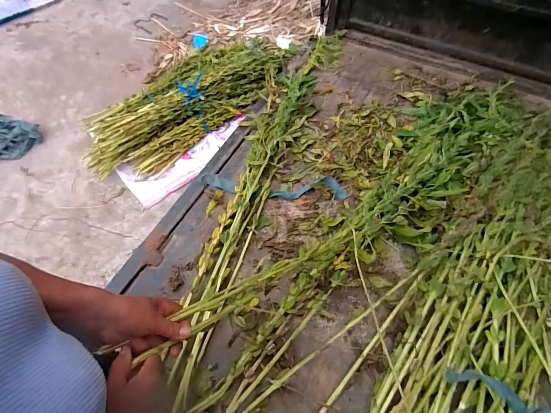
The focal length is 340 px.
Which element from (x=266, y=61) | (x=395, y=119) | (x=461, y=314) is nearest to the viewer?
(x=461, y=314)

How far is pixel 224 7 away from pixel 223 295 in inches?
90.30

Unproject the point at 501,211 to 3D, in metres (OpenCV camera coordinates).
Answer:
(0.521, 0.010, 0.782)

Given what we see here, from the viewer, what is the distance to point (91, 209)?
150.7 cm

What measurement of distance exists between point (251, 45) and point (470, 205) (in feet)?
5.27

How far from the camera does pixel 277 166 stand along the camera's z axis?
942 millimetres

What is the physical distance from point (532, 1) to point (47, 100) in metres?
2.20

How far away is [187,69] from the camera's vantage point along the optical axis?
1771 millimetres

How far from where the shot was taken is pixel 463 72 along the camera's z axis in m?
1.18

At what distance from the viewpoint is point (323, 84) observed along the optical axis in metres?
1.15

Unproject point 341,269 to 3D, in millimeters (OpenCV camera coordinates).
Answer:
(152, 146, 776)

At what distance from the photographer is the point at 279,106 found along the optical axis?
1.04 m

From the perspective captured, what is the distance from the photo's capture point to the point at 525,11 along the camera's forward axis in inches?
38.83

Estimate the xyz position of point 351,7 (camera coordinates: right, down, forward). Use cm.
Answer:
(27.2, -71.2, 119.4)

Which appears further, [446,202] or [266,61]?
[266,61]

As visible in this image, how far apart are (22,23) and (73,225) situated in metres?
1.65

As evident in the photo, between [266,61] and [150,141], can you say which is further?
[266,61]

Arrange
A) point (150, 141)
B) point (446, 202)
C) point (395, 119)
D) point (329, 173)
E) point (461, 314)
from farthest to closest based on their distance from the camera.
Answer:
point (150, 141) > point (395, 119) > point (329, 173) > point (446, 202) > point (461, 314)

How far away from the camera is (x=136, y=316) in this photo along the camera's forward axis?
432 mm

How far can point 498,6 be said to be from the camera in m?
1.00

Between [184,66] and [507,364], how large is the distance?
5.970ft

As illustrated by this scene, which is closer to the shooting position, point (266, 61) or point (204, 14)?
point (266, 61)

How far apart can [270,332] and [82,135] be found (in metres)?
1.53
